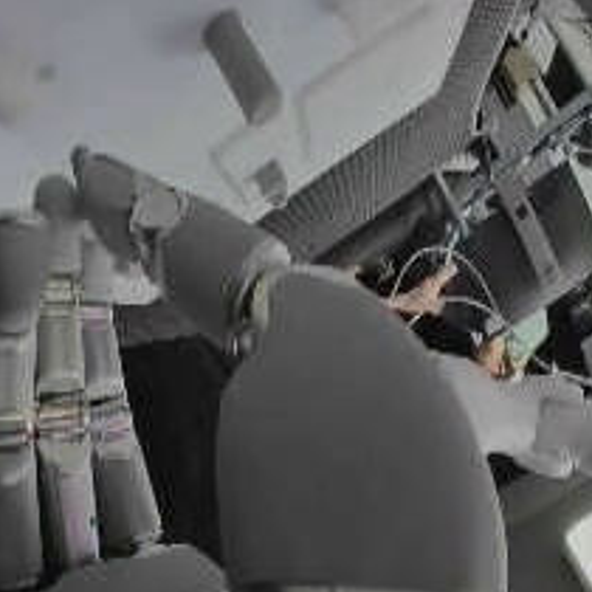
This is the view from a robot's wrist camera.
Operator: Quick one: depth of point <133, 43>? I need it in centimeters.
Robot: 12.6 cm.
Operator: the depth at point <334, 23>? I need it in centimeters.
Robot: 20.4 cm.
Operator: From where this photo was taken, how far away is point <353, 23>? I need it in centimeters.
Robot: 20.5 cm.
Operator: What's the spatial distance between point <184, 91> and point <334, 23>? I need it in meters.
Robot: 0.095 m.
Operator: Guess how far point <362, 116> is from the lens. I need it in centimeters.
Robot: 33.6 cm.
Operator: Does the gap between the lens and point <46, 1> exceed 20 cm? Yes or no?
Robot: No.
